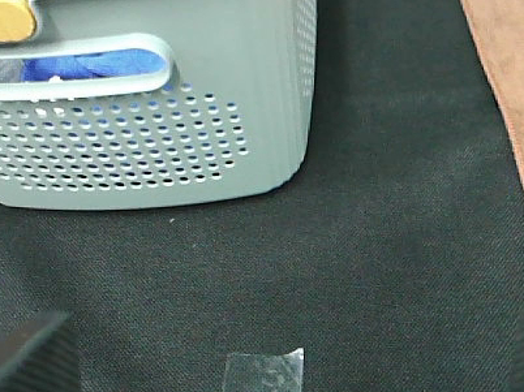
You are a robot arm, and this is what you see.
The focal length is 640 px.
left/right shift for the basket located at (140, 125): Left by 3.2 in.
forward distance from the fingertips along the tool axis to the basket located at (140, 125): 9.7 in.
